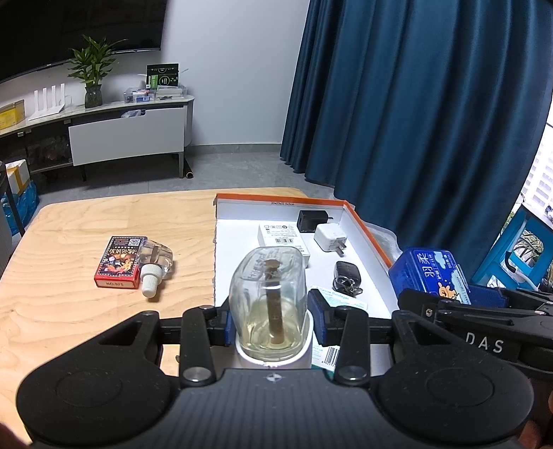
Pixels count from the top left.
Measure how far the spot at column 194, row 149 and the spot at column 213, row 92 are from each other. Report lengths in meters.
0.44 meters

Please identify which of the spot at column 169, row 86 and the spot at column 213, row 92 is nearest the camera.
The spot at column 169, row 86

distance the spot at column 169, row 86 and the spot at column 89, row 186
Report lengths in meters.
0.76 meters

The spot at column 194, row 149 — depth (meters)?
1.79 meters

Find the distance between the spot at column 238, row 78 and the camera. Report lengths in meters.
1.59 meters

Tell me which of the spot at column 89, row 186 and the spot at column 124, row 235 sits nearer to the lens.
The spot at column 124, row 235

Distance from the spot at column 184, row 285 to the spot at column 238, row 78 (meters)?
1.67 meters

